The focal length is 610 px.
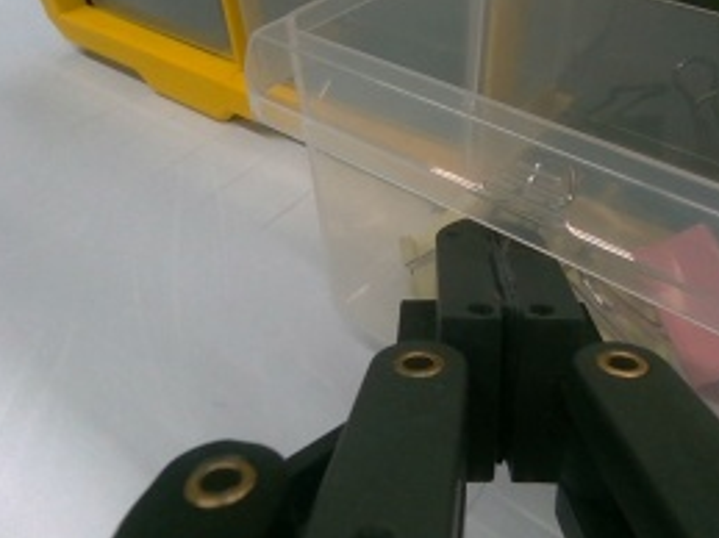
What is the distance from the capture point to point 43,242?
0.237 m

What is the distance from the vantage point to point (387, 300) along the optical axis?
0.163 meters

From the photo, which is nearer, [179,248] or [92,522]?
[92,522]

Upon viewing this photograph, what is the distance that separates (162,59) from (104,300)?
127mm

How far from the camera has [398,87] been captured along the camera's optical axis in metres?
0.094

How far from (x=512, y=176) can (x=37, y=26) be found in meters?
0.375

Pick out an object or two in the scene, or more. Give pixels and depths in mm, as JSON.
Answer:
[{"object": "pink clip", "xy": [714, 311], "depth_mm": 75}]

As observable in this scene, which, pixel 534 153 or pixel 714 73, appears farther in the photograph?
pixel 714 73

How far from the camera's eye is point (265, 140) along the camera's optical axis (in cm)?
27.6

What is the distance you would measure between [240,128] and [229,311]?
11.0 centimetres

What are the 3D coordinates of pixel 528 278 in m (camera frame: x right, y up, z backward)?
(0.025, -0.001, -0.088)

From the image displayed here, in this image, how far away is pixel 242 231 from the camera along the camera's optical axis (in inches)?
9.21

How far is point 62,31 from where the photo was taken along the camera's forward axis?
330mm

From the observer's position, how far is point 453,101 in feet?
0.289

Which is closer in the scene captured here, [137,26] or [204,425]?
[204,425]

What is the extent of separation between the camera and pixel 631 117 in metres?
0.180

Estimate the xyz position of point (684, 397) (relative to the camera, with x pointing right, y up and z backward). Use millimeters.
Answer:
(36, -14, -63)

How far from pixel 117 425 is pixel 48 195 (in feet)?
0.395
